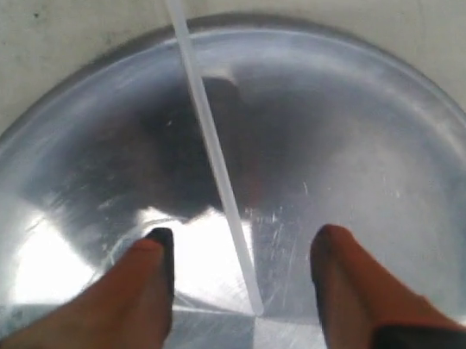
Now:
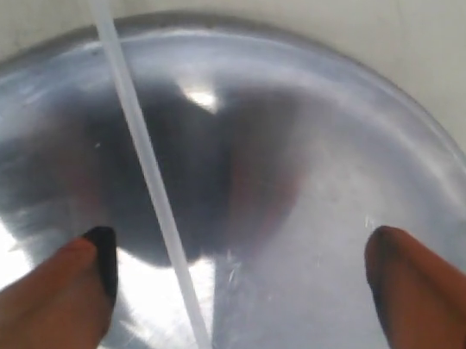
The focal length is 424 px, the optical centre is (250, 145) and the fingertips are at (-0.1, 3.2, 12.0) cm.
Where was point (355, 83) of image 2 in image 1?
[378, 68]
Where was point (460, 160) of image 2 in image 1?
out of view
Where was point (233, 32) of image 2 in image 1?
[277, 28]
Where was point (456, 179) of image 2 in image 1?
out of view
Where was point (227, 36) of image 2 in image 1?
[272, 32]
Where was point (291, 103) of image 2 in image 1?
[323, 88]
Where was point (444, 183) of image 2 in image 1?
[460, 153]
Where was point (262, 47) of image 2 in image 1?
[300, 40]
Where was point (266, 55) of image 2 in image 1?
[303, 46]
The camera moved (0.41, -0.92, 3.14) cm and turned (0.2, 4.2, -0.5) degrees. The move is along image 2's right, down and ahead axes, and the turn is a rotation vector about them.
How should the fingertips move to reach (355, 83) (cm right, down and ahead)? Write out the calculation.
In image 1: (378, 68)
Lens distortion: small
With the camera's turn undone = (378, 68) rotated by (-0.2, -4.2, 0.5) degrees = (345, 72)
Parallax in y = 72 − 83 = -11 px
Pixels from centre = 72 − 145 = -73 px
Depth = (focal length × move down − pixels from centre × move ahead) / parallax = (424 × (-0.92) − (-73) × 3.14) / (-11) = (-390.08 − (-229.22)) / (-11) = -160.86 / (-11) = 14.6 cm
Right of the camera = (x − centre x) × depth / focal length = (355 − 250) × 14.6 / 424 = 3.6 cm
Down from the camera = (y − centre y) × depth / focal length = (83 − 145) × 14.6 / 424 = -2.1 cm
From the fingertips = (right, down, depth) − fingertips = (3.6, -2.1, 14.6) − (-0.1, 3.2, 12.0) = (3.7, -5.3, 2.6) cm
Between the fingers? no
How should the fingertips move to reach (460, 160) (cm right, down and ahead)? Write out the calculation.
In image 1: out of view, so can't triangulate
Depth ≈ 16.1 cm
Right of the camera = (x − centre x) × depth / focal length = (460 − 250) × 16.1 / 424 = 8.0 cm
Down from the camera = (y − centre y) × depth / focal length = (160 − 145) × 16.1 / 424 = 0.6 cm
From the fingertips = (right, down, depth) − fingertips = (8.0, 0.6, 16.1) − (-0.1, 3.2, 12.0) = (8.1, -2.6, 4.1) cm
Between the fingers? no
